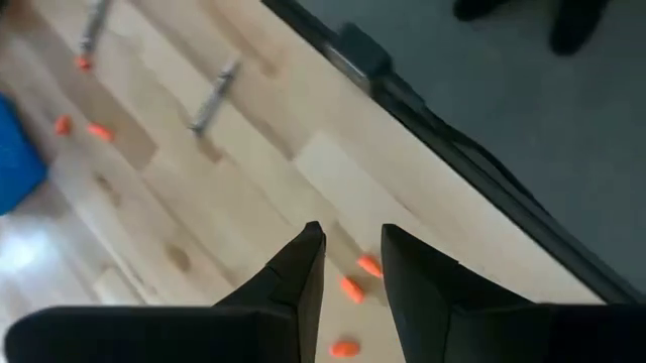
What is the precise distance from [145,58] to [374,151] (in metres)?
0.271

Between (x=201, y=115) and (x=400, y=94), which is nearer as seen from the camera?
(x=400, y=94)

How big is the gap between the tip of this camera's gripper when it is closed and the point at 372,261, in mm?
184

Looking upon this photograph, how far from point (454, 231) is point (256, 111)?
0.210 meters

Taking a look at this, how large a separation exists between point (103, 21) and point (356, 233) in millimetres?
373

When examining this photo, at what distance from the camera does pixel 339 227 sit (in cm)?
29.4

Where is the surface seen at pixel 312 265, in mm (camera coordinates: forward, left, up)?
(74, 3, -19)

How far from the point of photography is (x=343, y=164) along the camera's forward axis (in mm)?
294

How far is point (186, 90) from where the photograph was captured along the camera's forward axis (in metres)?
0.339

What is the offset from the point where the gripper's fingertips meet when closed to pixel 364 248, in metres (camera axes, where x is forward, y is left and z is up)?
(0.178, -0.025, -0.038)

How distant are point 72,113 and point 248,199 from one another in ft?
0.828

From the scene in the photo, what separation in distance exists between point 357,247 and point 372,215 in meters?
0.032

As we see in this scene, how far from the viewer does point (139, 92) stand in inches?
14.00

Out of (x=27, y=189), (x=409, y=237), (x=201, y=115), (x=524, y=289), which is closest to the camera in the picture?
(x=409, y=237)

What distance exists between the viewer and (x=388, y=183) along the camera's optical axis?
28.3 cm

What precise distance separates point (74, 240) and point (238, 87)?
269 mm

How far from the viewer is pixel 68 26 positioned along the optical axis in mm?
384

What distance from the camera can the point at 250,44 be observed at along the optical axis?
0.320 meters

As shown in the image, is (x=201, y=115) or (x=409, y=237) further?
(x=201, y=115)

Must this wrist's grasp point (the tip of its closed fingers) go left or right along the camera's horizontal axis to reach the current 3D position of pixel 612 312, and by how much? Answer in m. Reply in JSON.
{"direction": "right", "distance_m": 0.022}

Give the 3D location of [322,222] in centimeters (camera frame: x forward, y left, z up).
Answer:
(29.8, 0.2, -3.5)

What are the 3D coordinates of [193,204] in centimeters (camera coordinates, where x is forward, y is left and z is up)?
(33.5, 13.5, -2.1)

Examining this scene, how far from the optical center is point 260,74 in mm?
316

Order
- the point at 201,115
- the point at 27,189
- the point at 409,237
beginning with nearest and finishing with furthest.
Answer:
the point at 409,237 < the point at 201,115 < the point at 27,189

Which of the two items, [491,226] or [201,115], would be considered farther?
[201,115]

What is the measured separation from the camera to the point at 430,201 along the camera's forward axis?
27.4cm

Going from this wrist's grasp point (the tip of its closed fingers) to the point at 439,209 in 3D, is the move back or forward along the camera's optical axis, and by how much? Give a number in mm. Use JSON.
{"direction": "forward", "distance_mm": 162}
